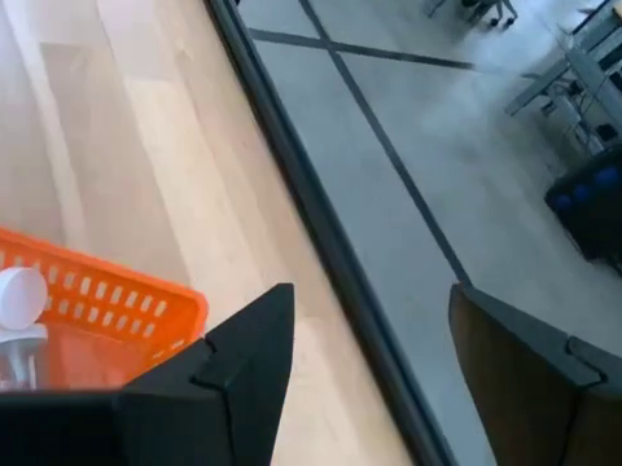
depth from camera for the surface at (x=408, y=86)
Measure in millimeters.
It's about 2223mm away.
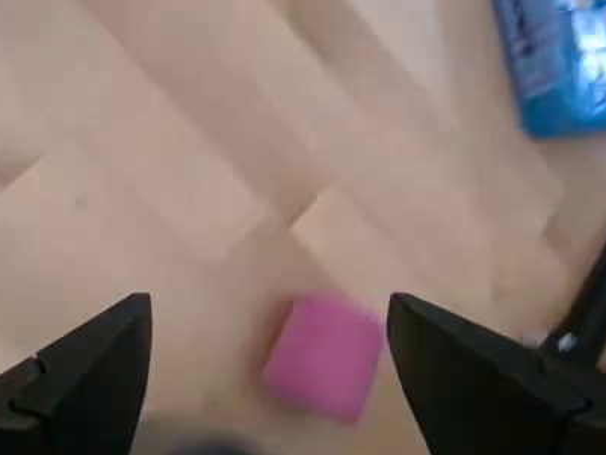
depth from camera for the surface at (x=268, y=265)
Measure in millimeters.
It's about 274mm away.
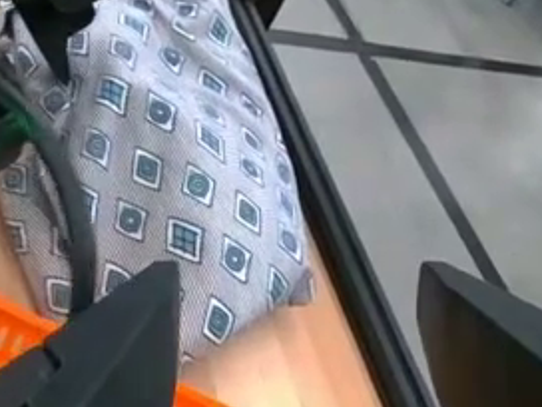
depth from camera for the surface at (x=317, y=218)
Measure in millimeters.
It's about 427mm away.
